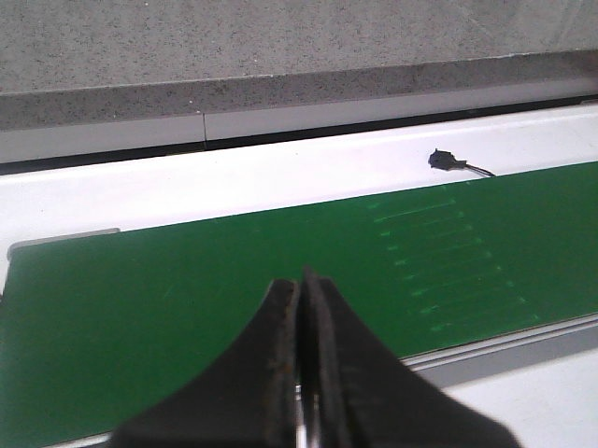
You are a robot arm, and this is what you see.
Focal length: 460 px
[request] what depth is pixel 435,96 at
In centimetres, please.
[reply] 58.1
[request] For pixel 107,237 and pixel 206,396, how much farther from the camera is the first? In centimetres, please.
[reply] 29.1
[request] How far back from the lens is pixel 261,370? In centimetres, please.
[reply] 7.4
